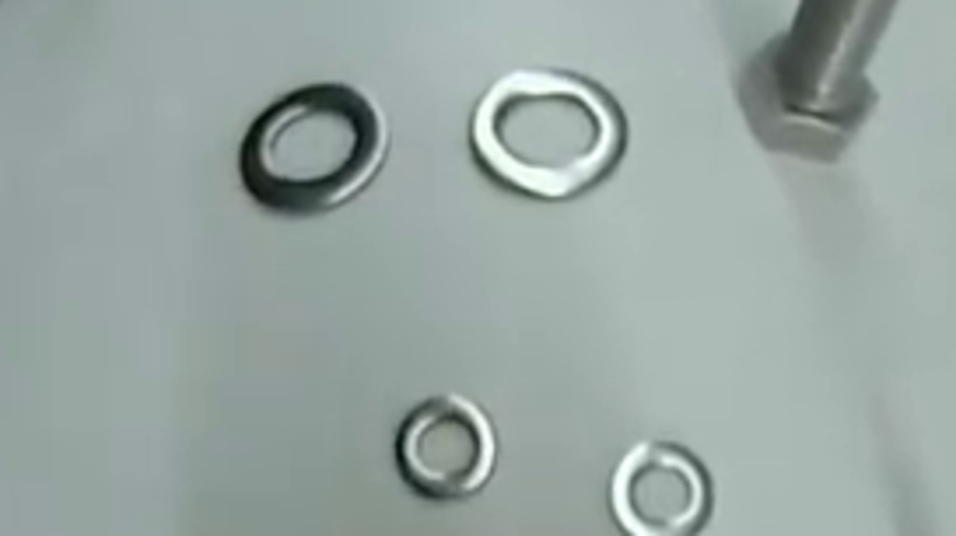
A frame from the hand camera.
(1) If this image were shown on a transparent display and viewed from its front, is the large silver bolt @ <807, 96> to the right or left of the silver washer @ <527, 85>?
Solution: right
(2) After a quarter turn clockwise, is the large silver bolt @ <807, 96> above or below the silver washer @ <527, 85>?
Solution: below
(3) Moving your eyes upward from the bottom of the picture, which do you hit first: the small washer @ <278, 190> or the silver washer @ <527, 85>?
Solution: the small washer
